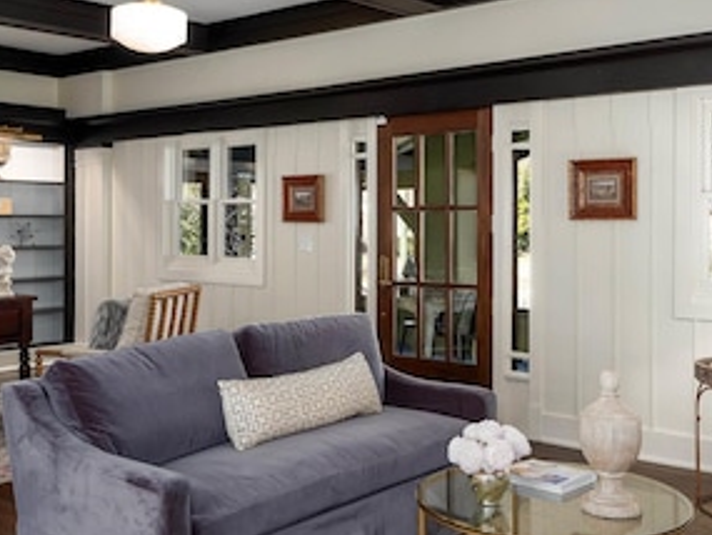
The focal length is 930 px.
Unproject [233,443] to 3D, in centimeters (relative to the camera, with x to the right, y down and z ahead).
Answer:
(-45, 64, 344)

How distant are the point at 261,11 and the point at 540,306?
2.96 m

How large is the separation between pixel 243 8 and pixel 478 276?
257 centimetres

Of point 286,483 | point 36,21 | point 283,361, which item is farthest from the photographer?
point 36,21

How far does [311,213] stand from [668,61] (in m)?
2.73

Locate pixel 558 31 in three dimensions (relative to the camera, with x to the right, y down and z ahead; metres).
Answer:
(1.15, -1.35, 5.27)

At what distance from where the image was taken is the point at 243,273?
7.15 m

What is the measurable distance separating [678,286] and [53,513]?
3.33m

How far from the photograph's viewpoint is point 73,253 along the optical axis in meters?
8.46

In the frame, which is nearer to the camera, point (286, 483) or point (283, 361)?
point (286, 483)

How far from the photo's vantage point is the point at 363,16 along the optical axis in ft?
20.1

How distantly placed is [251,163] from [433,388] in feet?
11.5

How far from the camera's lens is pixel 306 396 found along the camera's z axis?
3.70m

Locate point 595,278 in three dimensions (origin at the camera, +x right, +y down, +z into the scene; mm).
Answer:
(1336, 59, 5201)

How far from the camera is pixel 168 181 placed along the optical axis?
304 inches

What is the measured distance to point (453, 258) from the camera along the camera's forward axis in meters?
5.87

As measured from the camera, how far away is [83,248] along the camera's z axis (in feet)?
27.6

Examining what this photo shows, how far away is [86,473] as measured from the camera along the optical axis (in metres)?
2.89

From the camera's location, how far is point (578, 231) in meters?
5.26

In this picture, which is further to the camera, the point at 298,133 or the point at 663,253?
the point at 298,133

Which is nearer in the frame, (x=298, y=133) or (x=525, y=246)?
(x=525, y=246)

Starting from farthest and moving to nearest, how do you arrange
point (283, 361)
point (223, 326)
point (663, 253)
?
point (223, 326)
point (663, 253)
point (283, 361)

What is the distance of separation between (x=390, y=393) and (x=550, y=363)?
152 centimetres
